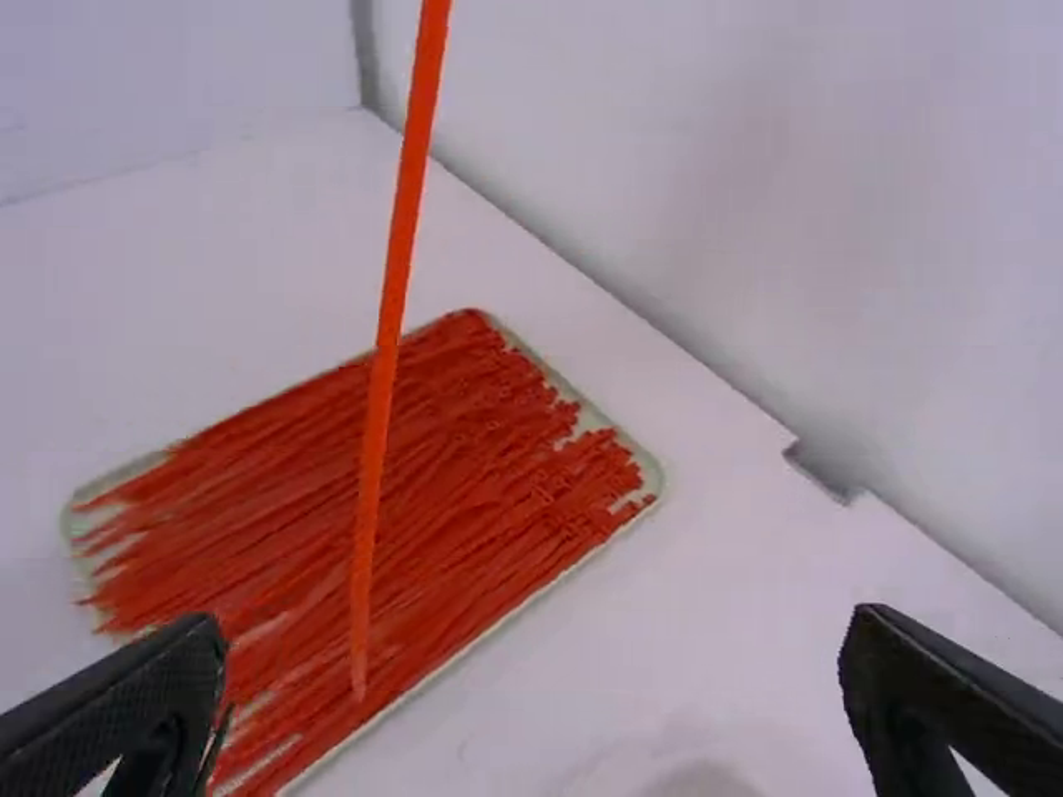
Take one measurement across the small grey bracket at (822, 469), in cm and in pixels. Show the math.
True span ≈ 6.4 cm
Endpoints: (792, 445), (856, 496)
Span in the image = √((856 - 792)² + (496 - 445)²) = 82 px
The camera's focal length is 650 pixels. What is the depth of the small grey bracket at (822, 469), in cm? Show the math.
Depth = focal length · true span / span in the image = 650 · 6.4 / 82 = 50.7 cm
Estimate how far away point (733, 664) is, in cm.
42.3
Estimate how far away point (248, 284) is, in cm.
61.4
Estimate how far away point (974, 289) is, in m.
0.42
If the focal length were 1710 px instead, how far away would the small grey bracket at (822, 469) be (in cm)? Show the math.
Depth = focal length · true span / span in the image = 1710 · 6.4 / 82 = 133.5 cm
